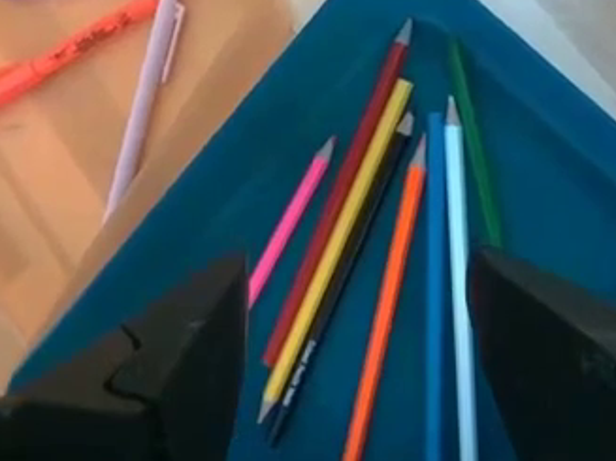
Along the tool's pointing axis, how far past the tip is the pencils located at (351, 251)?
(A) 0.26 meters
(B) 0.15 meters
(C) 0.78 meters
(D) 0.45 meters
B
